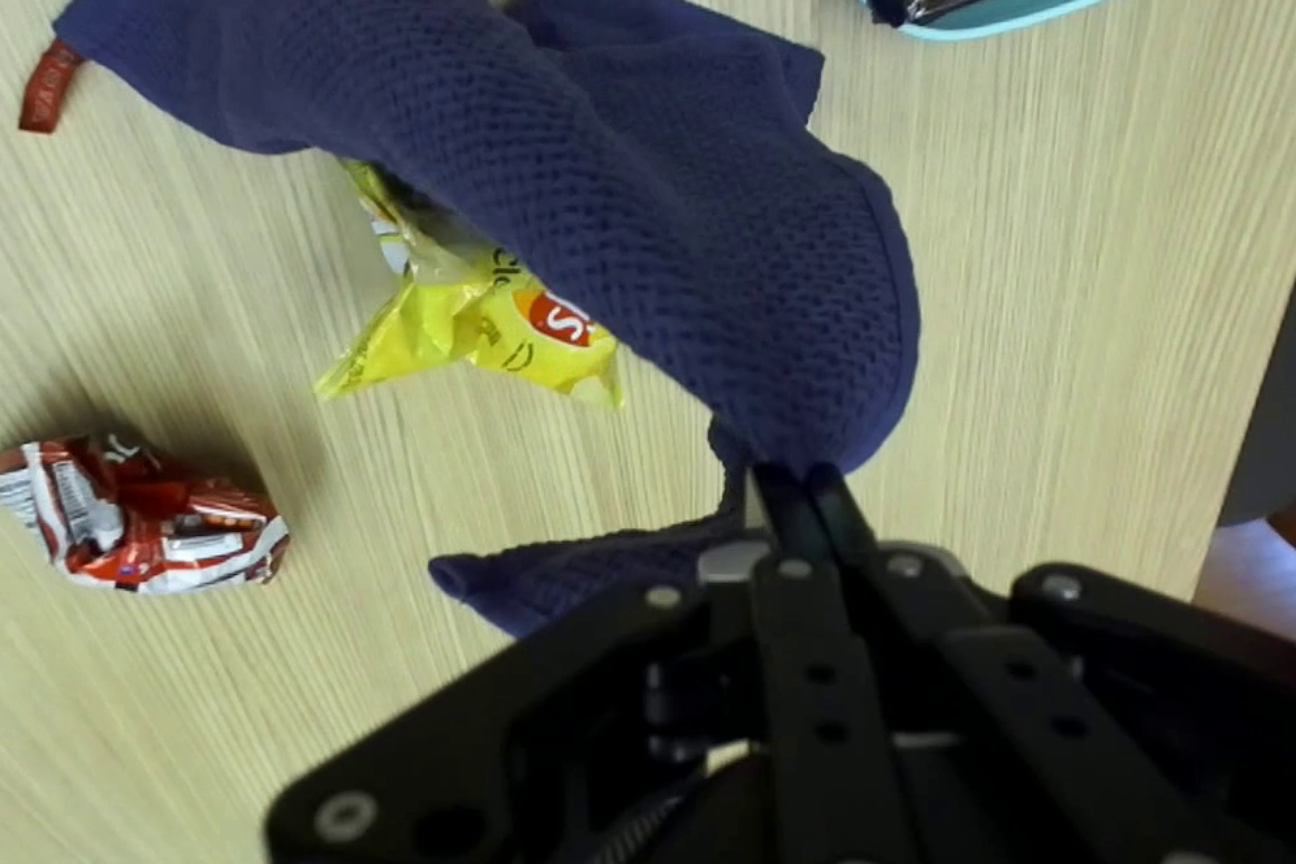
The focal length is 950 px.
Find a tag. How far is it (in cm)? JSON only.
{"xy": [48, 86], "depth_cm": 37.5}
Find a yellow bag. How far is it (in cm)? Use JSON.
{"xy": [545, 342], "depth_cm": 41.3}
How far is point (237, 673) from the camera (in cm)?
59.6
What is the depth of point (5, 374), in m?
0.452
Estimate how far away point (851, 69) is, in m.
0.421
